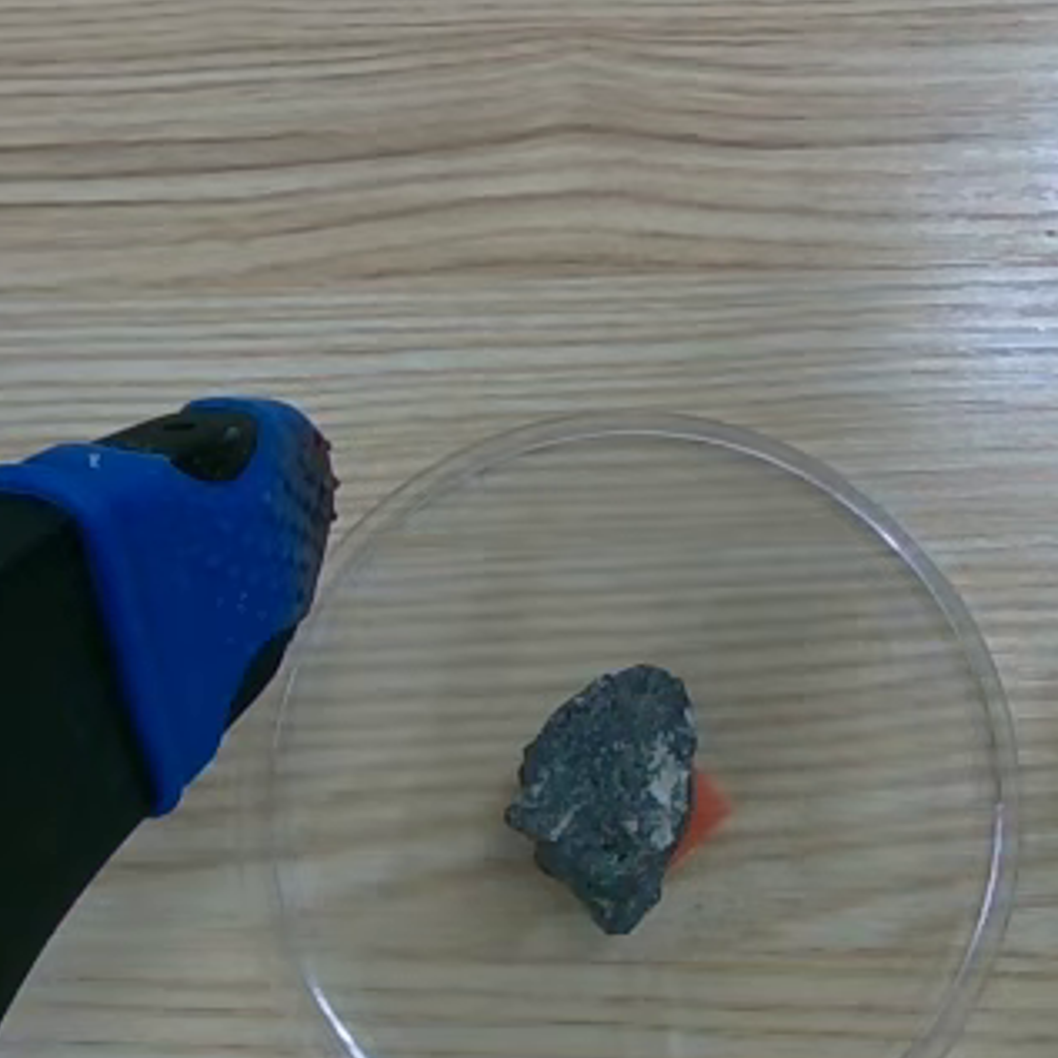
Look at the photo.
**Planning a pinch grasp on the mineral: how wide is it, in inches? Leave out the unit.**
0.8

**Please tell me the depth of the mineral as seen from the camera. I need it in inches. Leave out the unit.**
5.9

